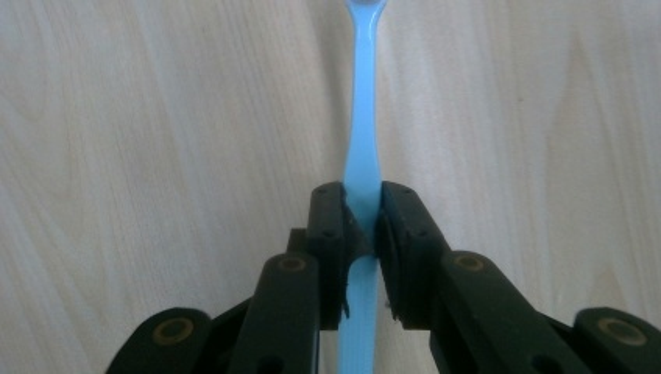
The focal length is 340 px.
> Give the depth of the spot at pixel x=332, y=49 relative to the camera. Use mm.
~121 mm
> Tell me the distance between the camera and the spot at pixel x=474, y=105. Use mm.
~124 mm
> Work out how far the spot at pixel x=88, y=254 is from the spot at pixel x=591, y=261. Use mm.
~200 mm
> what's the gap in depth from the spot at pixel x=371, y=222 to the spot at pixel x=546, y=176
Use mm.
~33 mm
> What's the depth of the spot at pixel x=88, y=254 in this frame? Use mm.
~134 mm
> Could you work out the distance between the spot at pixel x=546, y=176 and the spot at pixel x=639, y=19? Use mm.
~63 mm
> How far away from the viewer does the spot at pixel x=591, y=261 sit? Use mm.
~133 mm
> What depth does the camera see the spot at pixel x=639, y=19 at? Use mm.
~120 mm
